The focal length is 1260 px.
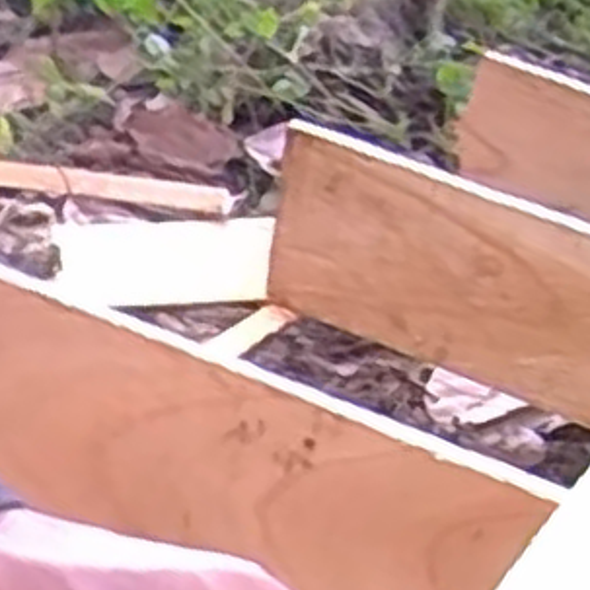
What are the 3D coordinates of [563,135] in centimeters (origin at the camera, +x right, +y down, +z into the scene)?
(21.6, -12.8, 100.9)

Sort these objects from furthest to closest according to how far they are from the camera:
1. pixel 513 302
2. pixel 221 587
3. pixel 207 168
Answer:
pixel 207 168, pixel 513 302, pixel 221 587

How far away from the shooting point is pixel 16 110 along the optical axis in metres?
1.111

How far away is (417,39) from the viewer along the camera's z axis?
4.032 feet

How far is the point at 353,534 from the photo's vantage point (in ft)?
1.605

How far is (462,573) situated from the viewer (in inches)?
18.69

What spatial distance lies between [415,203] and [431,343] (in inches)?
3.58

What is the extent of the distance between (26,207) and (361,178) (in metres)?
0.300

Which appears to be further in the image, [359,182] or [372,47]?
[372,47]

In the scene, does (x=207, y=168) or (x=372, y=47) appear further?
(x=372, y=47)

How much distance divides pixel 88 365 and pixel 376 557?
0.467 ft

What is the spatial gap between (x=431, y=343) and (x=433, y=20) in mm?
567

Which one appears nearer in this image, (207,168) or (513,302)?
(513,302)

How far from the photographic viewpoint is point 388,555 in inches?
19.08

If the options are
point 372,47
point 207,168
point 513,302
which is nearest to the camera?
point 513,302

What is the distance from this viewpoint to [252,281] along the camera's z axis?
3.113ft

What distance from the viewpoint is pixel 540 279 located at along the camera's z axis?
728 millimetres

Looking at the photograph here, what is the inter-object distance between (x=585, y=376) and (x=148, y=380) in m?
0.321

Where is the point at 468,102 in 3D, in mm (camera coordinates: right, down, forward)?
(147, -163, 1067)

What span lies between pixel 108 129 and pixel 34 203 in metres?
0.168

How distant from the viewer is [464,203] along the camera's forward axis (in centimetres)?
73.3

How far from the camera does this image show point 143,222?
3.180 feet

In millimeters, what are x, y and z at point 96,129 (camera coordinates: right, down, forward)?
(-168, -140, 1093)
